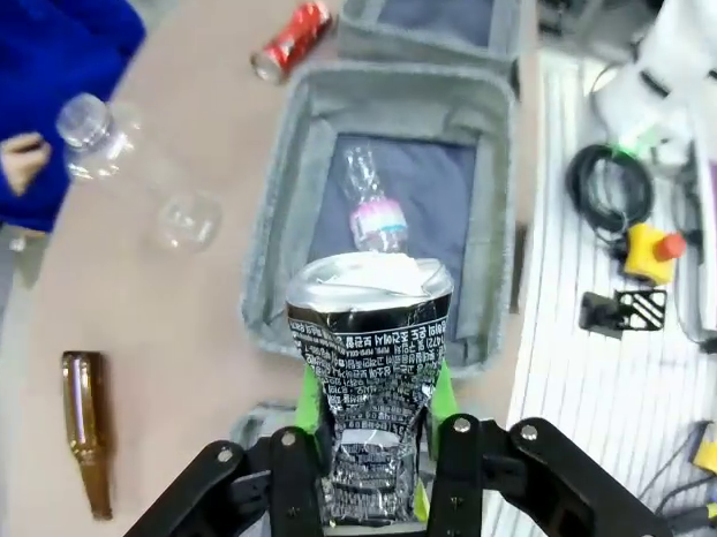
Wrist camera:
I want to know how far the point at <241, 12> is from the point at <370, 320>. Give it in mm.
About 638 mm.
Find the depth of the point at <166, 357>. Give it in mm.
About 419 mm.
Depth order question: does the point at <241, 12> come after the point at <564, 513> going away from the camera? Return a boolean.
True
